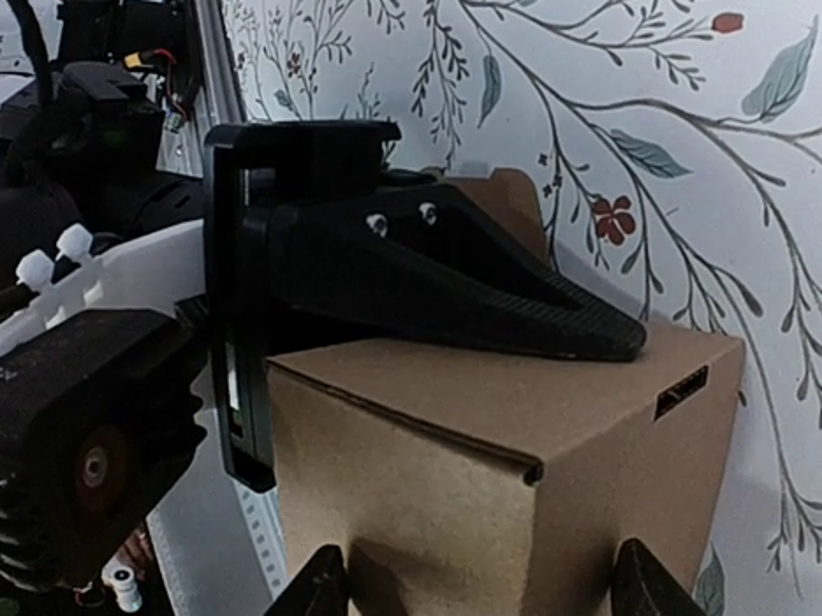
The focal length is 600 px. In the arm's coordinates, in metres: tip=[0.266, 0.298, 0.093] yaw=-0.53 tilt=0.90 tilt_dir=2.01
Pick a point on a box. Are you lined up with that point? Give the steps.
Box: at (479, 484)
Spot straight below the gripper: (479, 572)
Error right in the picture ≈ 0.016 m
Error up in the picture ≈ 0.024 m
Picture right, in the arm's axes = (cos(yaw), sin(yaw)) = (cos(-0.53), sin(-0.53)) = (0.863, -0.506)
Picture up, in the arm's axes = (-sin(yaw), cos(yaw)) = (0.506, 0.863)
Move = error right * picture right + error up * picture up = 0.016 * (0.863, -0.506) + 0.024 * (0.506, 0.863) = (0.026, 0.013) m
New position = tip + move = (0.266, 0.298) + (0.026, 0.013) = (0.292, 0.311) m
Length of the move = sqrt(0.026^2 + 0.013^2) = 0.029 m
Lined up (within 0.02 m)? 0.029 >= 0.02, so no
